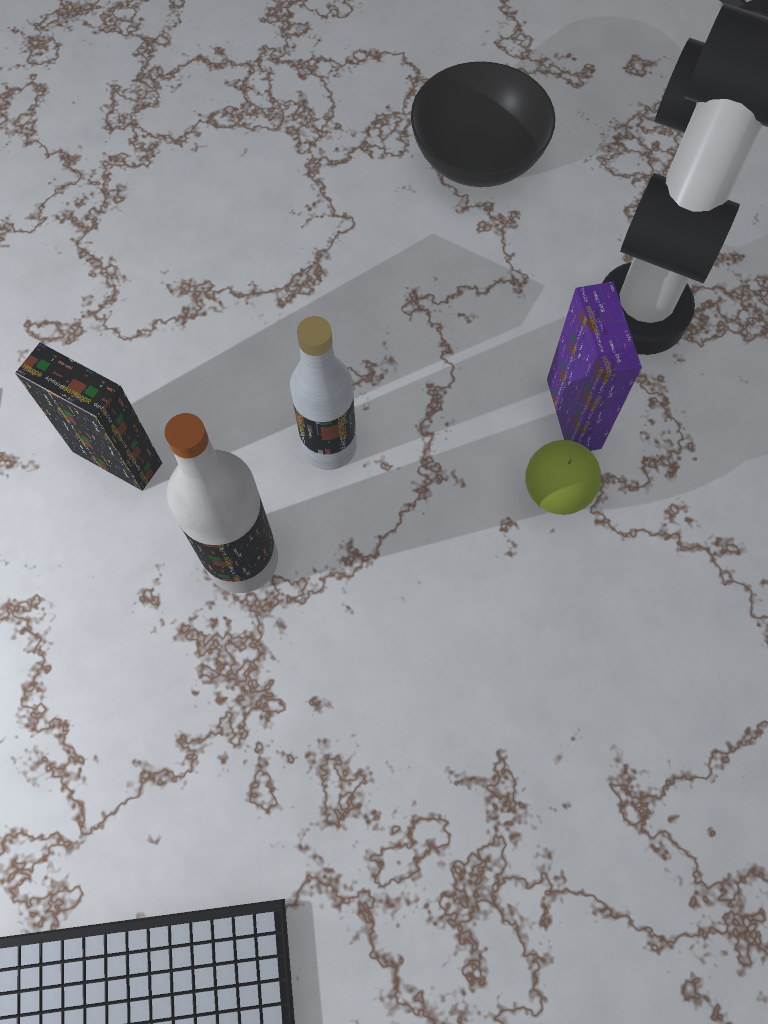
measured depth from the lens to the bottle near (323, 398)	892 mm
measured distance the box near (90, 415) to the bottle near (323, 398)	212 mm
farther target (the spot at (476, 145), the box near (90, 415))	the spot at (476, 145)
